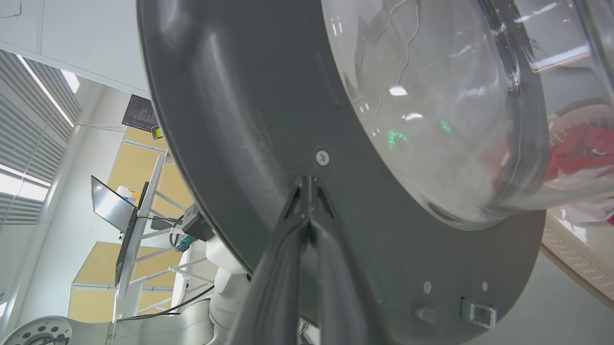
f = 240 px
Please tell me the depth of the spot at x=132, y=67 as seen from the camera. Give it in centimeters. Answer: 88.3cm or so.
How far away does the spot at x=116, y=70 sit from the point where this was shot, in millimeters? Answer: 883mm.
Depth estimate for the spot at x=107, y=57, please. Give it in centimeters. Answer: About 84.8cm from the camera.
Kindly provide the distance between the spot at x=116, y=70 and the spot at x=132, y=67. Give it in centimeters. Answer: The distance is about 6.2cm.
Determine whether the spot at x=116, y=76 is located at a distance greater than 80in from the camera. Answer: no
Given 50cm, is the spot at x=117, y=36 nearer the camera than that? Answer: no
